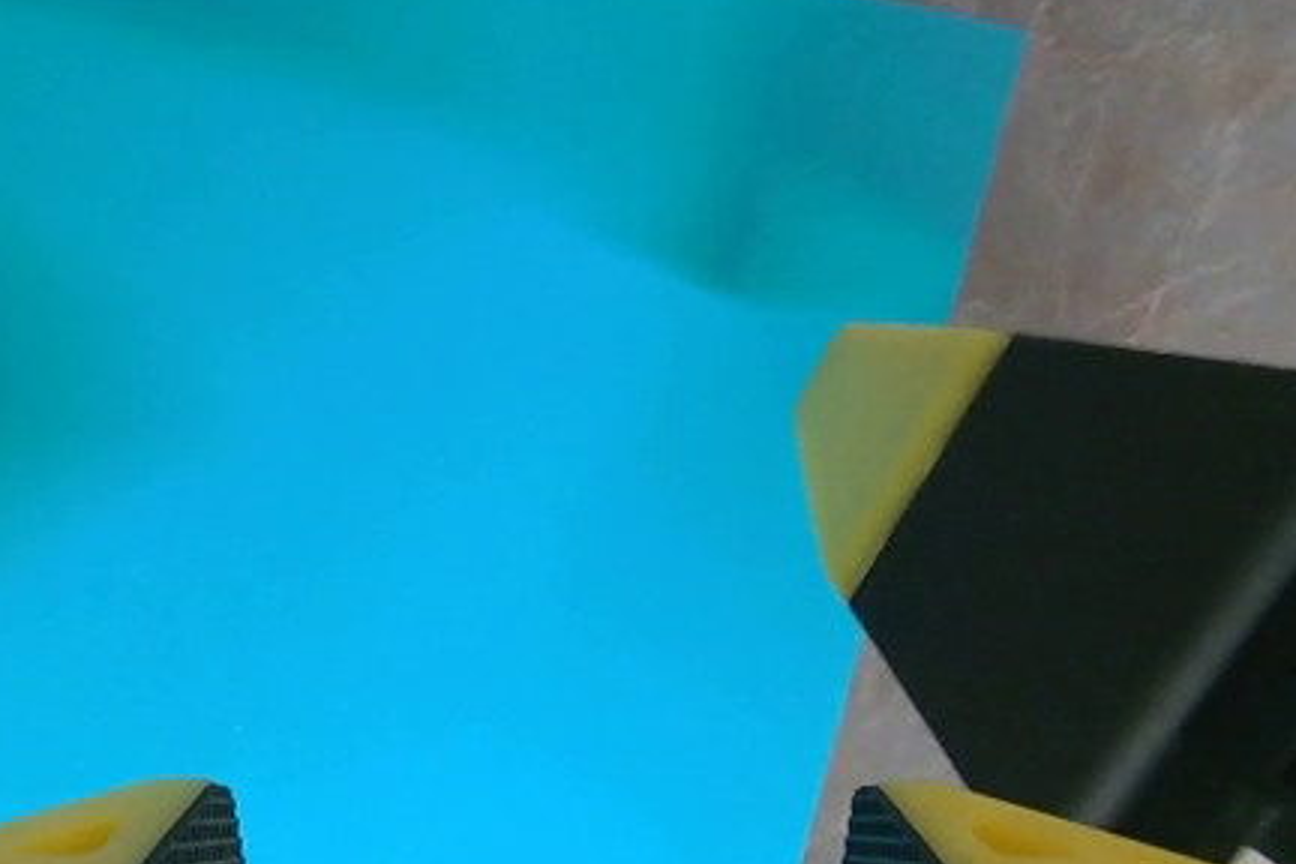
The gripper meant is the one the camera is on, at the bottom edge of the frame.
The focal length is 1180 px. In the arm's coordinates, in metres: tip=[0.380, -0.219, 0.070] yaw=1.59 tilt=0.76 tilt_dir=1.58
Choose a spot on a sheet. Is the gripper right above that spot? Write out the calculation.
Sheet: at (334, 394)
Going straight down, the gripper lands at: (205, 558)
Offset right in the picture ≈ 0.018 m
Offset up in the picture ≈ 0.014 m
Picture right, in the arm's axes = (cos(yaw), sin(yaw)) = (cos(1.59), sin(1.59)) = (-0.019, 1.000)
Picture up, in the arm's axes = (-sin(yaw), cos(yaw)) = (-1.000, -0.019)
Move = offset right × picture right + offset up × picture up = 0.018 × (-0.019, 1.000) + 0.014 × (-1.000, -0.019) = (-0.014, 0.018) m
Target = tip + move = (0.380, -0.219) + (-0.014, 0.018) = (0.366, -0.201) m
Length of the move = √((-0.014)² + 0.018²) = 0.023 m
Lined up (within 0.02 m)? 0.023 ≥ 0.02, so no
